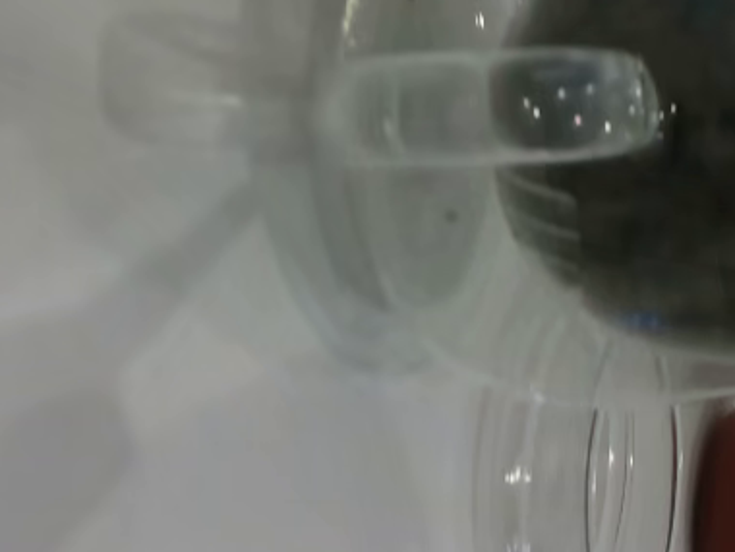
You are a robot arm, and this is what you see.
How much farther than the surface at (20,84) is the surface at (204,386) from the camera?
3.2 cm
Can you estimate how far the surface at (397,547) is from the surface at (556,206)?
8.5 cm
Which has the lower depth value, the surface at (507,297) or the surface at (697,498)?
the surface at (507,297)
